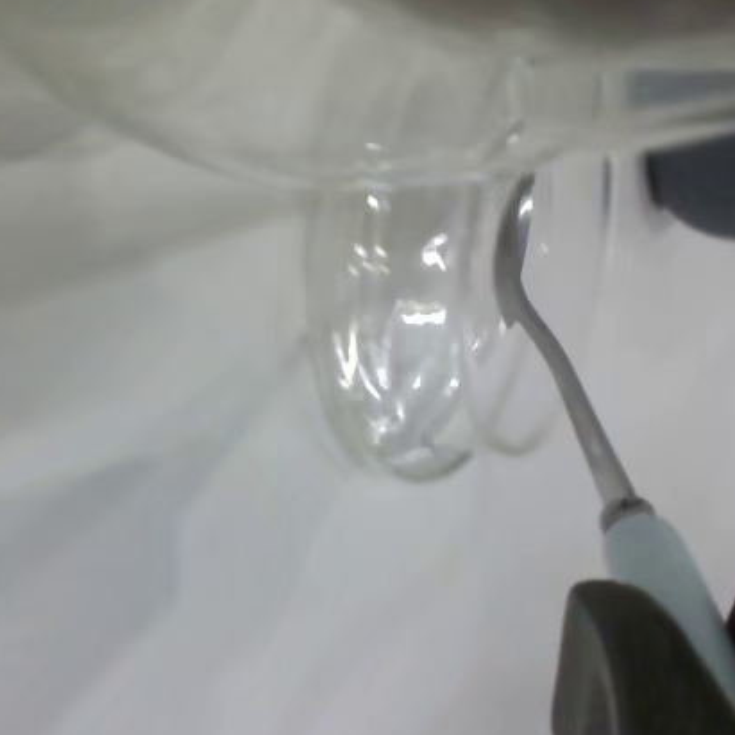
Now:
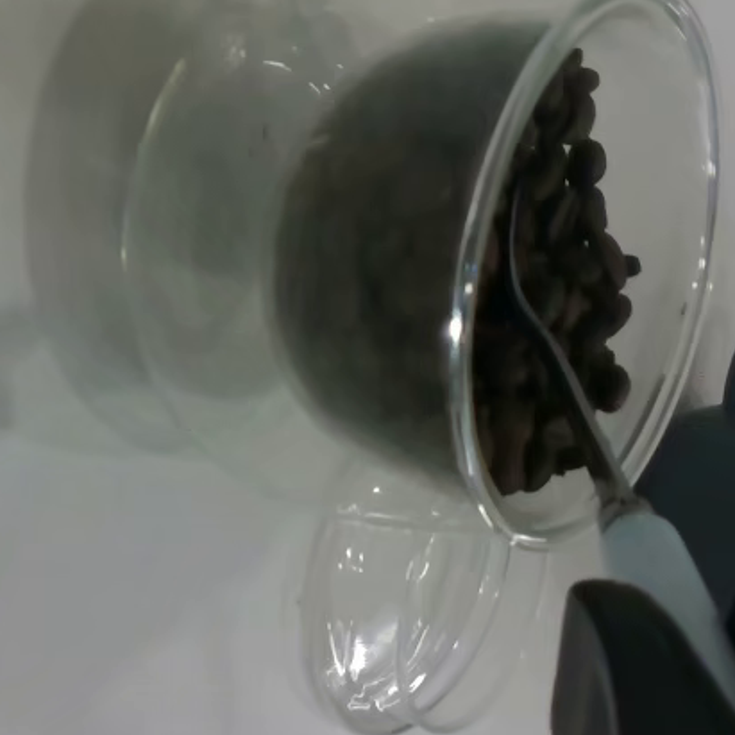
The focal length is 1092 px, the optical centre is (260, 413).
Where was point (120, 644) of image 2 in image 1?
[55, 489]
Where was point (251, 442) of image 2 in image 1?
[164, 111]
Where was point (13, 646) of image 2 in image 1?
out of view
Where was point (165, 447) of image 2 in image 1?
[23, 151]
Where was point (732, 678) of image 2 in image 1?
on the gripper
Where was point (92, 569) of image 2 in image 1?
out of view
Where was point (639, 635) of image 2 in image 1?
on the gripper
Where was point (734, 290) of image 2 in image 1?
out of view
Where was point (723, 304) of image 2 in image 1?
out of view
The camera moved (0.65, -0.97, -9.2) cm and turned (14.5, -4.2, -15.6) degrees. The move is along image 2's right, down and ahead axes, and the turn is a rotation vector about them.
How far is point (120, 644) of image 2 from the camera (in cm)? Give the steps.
Same point in image 1: (55, 489)
Lens distortion: small
With the camera's turn undone = (55, 489) rotated by (-14.5, 4.2, 15.6) degrees = (77, 721)
Shift in y = 721 - 644 = 77 px
Pixels from centre = 721 - 413 = 308 px
Depth = (focal length * move down - pixels from centre * move ahead) / shift = (1092 * (-0.97) - 308 * (-9.2)) / 77 = (-1059.24 - (-2833.6)) / 77 = 1774.36 / 77 = 23.0 cm
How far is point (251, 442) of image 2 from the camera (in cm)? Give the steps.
Same point in image 1: (164, 111)
Lens distortion: small
With the camera's turn undone = (164, 111) rotated by (-14.5, 4.2, 15.6) degrees = (291, 389)
Shift in y = 389 - 442 = -53 px
Pixels from centre = 389 - 413 = -24 px
Depth = (focal length * move down - pixels from centre * move ahead) / shift = (1092 * (-0.97) - (-24) * (-9.2)) / (-53) = (-1059.24 - 220.8) / (-53) = -1280.04 / (-53) = 24.2 cm
